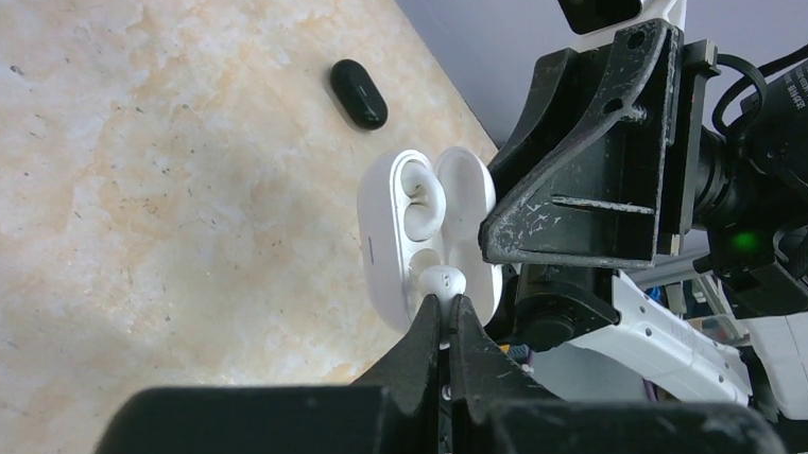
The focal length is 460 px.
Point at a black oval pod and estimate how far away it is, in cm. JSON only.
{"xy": [355, 88], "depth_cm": 40.6}
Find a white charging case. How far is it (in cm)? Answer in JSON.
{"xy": [398, 258], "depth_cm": 15.6}
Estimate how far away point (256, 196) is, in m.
0.329
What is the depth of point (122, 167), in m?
0.269
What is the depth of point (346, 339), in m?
0.353
